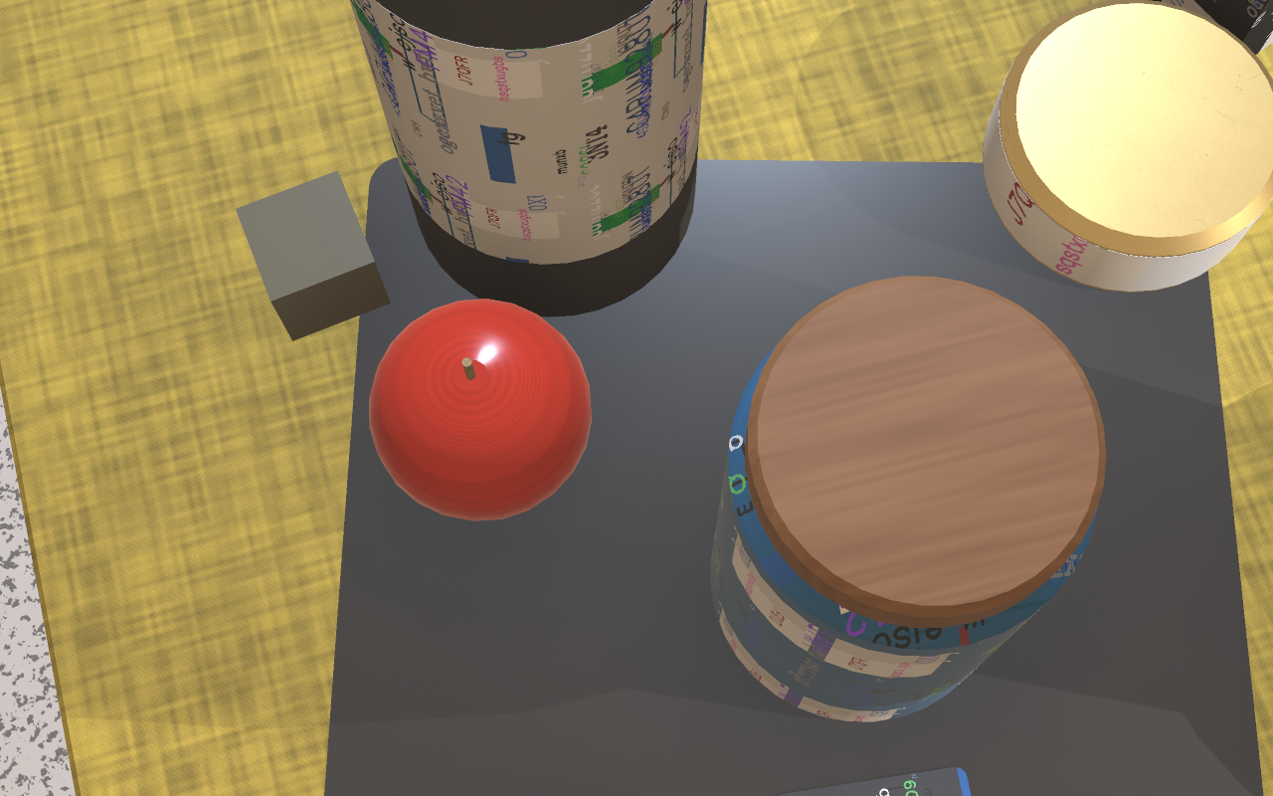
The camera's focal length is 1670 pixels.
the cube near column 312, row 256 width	1.2 in
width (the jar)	3.1 in
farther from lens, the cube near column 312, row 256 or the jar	the cube
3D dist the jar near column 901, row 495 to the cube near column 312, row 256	8.1 in
